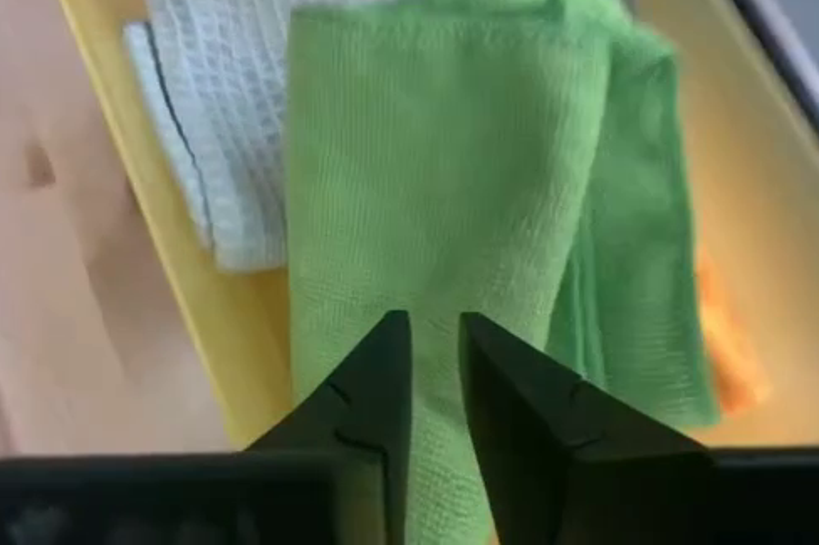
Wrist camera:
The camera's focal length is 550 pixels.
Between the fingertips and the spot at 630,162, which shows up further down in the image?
the fingertips
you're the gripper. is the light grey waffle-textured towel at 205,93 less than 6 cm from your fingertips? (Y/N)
N
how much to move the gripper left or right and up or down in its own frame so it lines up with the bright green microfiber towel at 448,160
right 0.3 cm / up 2.7 cm
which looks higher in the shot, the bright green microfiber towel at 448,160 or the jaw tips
the bright green microfiber towel at 448,160
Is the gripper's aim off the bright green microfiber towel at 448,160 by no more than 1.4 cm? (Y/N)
N
